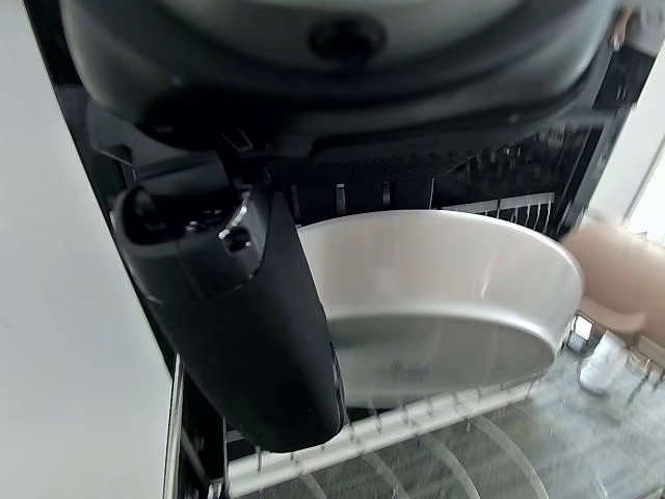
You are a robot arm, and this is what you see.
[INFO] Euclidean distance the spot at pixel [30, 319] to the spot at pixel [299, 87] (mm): 310
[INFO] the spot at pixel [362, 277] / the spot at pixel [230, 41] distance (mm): 84
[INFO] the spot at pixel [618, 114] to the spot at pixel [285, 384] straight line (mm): 430
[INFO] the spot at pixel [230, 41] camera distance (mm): 45
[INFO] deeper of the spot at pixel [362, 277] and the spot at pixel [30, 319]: spot at pixel [30, 319]
